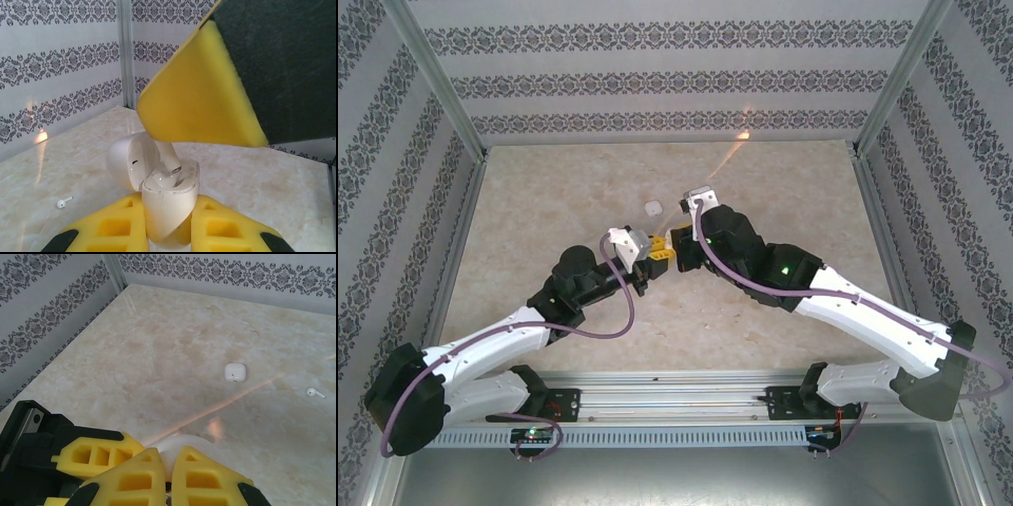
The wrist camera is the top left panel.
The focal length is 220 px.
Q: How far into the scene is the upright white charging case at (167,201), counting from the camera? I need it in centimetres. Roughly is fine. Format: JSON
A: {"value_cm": 7}
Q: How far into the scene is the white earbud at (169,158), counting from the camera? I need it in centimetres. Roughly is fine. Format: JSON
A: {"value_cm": 9}
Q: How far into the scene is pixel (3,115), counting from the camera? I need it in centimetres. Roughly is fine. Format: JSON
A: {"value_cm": 53}
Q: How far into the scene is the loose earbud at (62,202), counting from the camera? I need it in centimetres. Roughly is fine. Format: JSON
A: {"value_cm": 42}
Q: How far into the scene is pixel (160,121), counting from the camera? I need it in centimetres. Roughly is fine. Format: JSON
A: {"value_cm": 7}
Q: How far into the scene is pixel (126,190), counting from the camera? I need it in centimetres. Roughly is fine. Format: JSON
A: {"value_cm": 46}
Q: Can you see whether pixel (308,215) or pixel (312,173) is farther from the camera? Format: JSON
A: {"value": "pixel (312,173)"}
